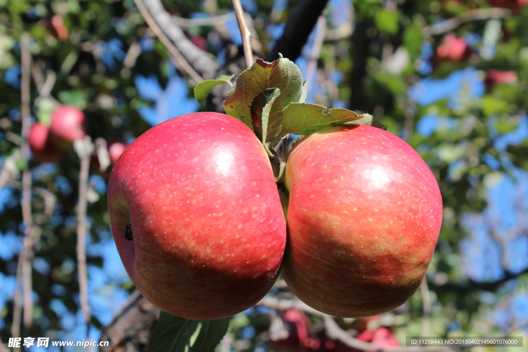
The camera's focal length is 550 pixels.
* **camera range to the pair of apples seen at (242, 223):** 21 centimeters
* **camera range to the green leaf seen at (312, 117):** 24 centimeters
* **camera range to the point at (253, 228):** 21 centimeters
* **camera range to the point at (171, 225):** 21 centimeters
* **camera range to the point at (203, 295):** 21 centimeters
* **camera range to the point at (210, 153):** 22 centimeters
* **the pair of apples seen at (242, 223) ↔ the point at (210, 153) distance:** 3 centimeters
